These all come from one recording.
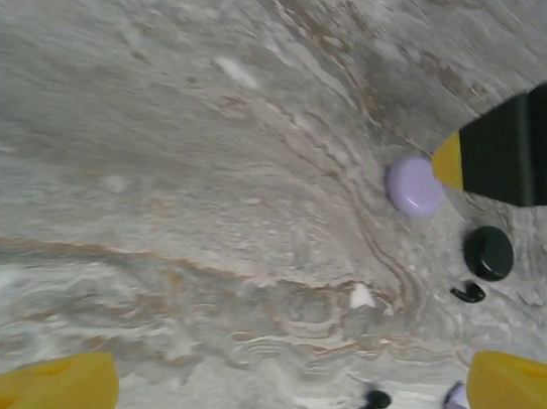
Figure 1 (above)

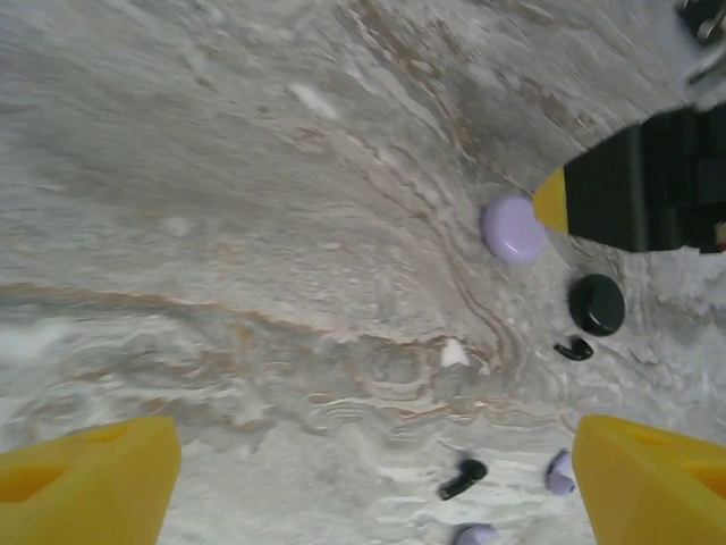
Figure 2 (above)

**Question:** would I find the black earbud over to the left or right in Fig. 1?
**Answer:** right

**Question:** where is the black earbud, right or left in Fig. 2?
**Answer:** right

